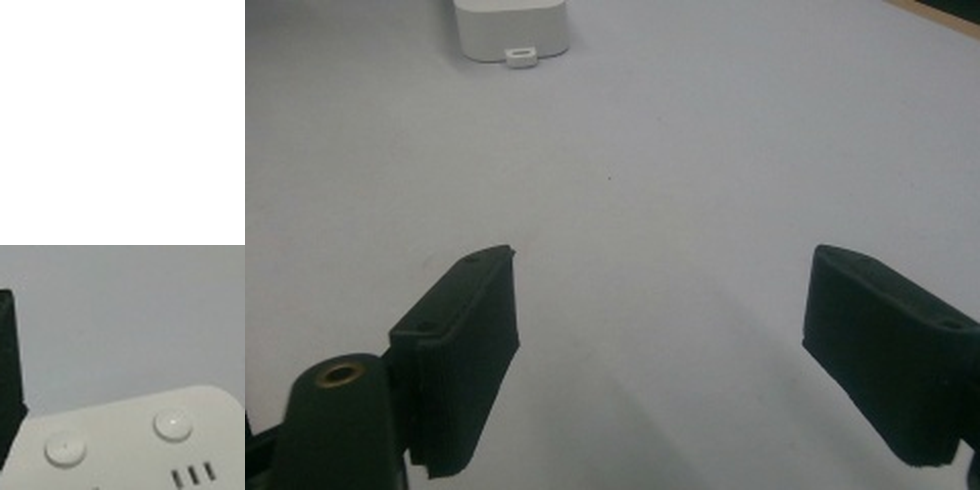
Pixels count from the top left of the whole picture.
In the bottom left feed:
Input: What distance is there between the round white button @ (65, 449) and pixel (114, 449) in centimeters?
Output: That's roughly 1.8 centimeters.
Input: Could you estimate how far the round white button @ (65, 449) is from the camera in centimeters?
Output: The camera is 19.6 centimeters from the round white button @ (65, 449).
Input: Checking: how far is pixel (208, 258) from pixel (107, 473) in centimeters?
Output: That's roughly 18.1 centimeters.
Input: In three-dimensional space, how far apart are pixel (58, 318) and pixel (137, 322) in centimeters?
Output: About 4.2 centimeters apart.
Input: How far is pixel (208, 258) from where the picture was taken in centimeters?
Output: About 32.8 centimeters from the camera.
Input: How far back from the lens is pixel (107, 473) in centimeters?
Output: The depth is 19.3 centimeters.
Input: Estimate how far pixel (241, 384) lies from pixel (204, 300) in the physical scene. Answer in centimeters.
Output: Straight line: 6.2 centimeters.
